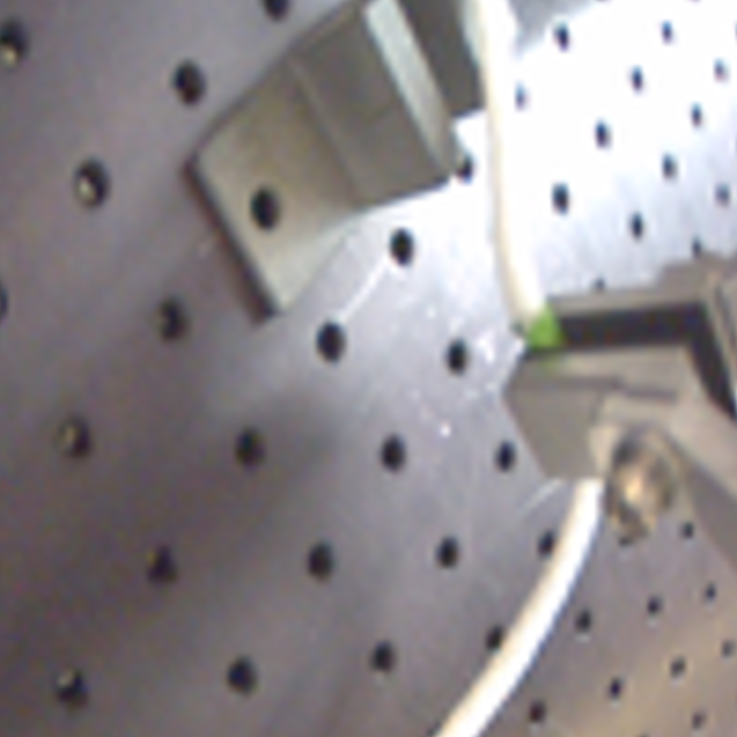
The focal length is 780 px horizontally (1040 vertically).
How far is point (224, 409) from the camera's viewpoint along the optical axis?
151mm

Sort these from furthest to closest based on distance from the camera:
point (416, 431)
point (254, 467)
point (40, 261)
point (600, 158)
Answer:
point (600, 158), point (416, 431), point (254, 467), point (40, 261)

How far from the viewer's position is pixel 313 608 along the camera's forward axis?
0.533 feet

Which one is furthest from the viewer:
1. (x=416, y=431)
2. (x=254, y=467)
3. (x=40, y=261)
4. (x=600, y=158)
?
(x=600, y=158)

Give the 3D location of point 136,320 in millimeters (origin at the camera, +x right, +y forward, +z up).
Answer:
(-43, 140, 7)

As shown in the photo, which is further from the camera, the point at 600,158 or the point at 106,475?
the point at 600,158

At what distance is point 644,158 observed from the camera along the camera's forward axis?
22.8 cm

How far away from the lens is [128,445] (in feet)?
0.458

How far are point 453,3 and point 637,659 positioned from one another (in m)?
0.163

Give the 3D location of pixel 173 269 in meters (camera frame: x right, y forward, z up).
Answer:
(-0.037, 0.145, 0.014)

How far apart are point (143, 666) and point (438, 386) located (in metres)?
0.082

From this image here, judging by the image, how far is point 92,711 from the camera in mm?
135

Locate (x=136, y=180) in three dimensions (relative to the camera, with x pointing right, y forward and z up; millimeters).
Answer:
(-44, 140, 27)

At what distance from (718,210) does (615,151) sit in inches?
2.43

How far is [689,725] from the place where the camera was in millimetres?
249

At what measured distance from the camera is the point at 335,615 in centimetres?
16.5

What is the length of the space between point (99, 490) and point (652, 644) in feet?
0.586

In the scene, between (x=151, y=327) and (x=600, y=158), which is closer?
(x=151, y=327)

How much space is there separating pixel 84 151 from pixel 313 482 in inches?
2.71

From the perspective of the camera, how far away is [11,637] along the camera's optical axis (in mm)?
126

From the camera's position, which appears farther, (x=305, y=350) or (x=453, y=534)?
(x=453, y=534)

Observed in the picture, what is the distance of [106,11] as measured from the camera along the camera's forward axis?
13.5cm
